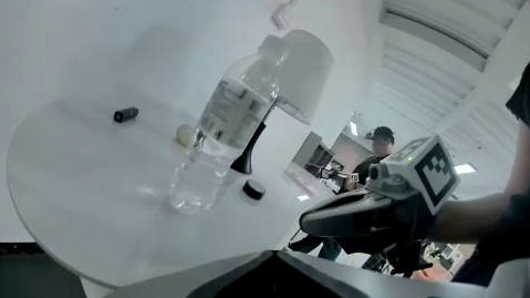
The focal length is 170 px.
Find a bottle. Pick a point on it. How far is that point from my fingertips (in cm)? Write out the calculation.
Where the fingertips would meet: at (284, 247), depth ~ 11.0 cm
Bottle: at (242, 100), depth ~ 15.4 cm
Ahead = object depth - fingertip depth = 15.4 - 11.0 = 4.4 cm
Right of the fingertips ~ -3.7 cm
Down from the fingertips ~ -12.3 cm
Straight-line distance = sqrt(ahead**2 + right**2 + down**2) = sqrt(4.4**2 + (-3.7)**2 + (-12.3)**2) = 13.6 cm
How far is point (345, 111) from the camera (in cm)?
195.0
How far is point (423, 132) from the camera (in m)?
2.631
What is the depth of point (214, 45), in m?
0.513
